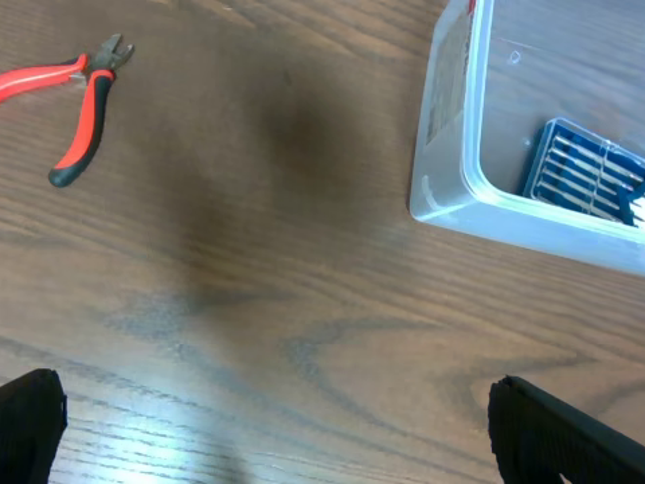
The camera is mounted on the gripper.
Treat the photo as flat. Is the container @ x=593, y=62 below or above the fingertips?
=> above
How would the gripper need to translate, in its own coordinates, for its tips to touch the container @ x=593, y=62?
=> 25.2 cm to the right, 5.0 cm up, 30.4 cm forward
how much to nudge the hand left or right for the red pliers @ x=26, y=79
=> 16.1 cm to the left
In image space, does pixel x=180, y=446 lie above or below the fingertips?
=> below
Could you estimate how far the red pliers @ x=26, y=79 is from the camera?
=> 27.6 cm
